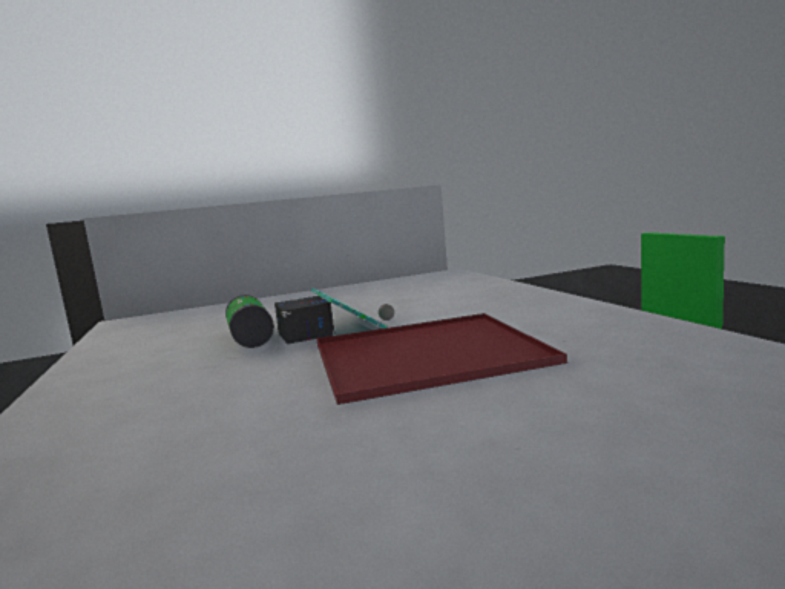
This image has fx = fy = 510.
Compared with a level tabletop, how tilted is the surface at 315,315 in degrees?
89
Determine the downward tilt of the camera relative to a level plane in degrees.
11
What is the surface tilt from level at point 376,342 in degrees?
1
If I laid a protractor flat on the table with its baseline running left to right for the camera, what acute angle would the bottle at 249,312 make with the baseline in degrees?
69
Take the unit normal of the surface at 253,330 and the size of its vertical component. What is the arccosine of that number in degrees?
90
